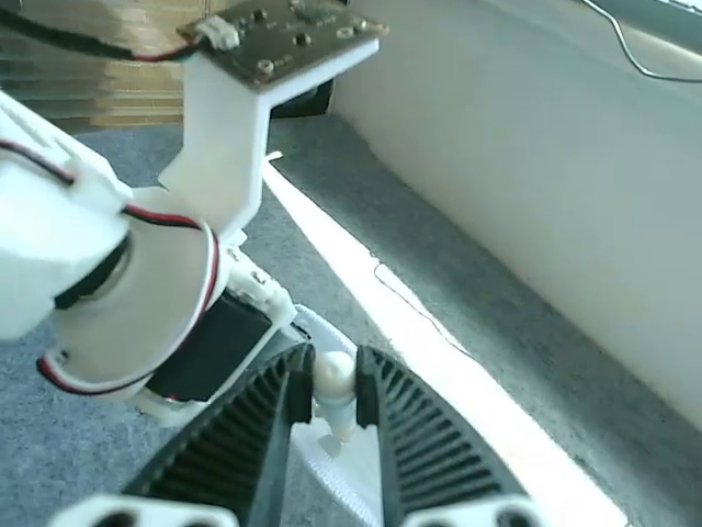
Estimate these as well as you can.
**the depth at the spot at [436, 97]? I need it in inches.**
23.8 inches

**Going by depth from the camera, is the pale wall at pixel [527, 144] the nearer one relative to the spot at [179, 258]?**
No

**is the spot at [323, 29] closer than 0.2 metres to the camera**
Yes

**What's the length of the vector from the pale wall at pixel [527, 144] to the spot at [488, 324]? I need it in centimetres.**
19.4 centimetres

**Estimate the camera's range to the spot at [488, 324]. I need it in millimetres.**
498 millimetres

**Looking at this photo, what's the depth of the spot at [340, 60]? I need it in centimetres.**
12.6 centimetres

